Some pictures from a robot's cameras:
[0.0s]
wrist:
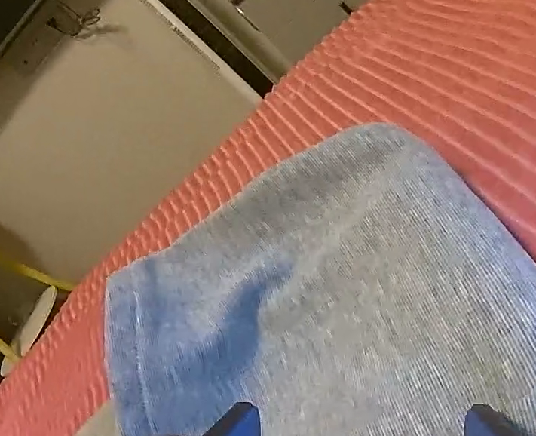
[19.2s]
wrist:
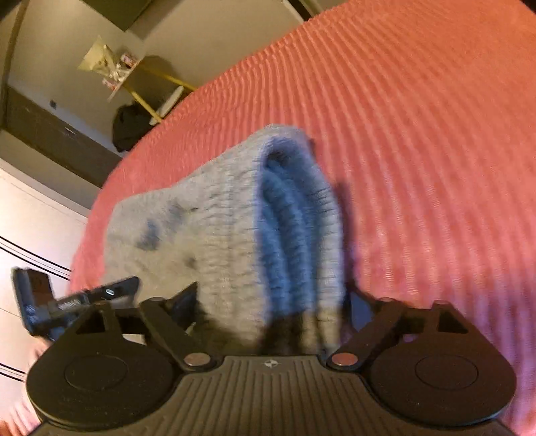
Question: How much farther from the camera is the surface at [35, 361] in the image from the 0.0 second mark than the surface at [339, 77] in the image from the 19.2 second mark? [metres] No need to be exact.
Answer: 0.5 m

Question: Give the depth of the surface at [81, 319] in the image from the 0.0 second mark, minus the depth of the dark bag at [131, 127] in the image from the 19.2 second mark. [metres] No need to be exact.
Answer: -1.0 m

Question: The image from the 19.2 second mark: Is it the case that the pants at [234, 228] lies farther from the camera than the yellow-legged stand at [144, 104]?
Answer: no

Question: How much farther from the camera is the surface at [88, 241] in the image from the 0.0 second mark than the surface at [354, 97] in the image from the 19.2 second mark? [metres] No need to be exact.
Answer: 1.9 m

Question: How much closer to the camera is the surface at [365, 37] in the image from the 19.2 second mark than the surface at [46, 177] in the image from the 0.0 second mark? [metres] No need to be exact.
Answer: 1.8 m

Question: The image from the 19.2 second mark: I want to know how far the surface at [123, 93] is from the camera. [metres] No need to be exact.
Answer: approx. 1.7 m

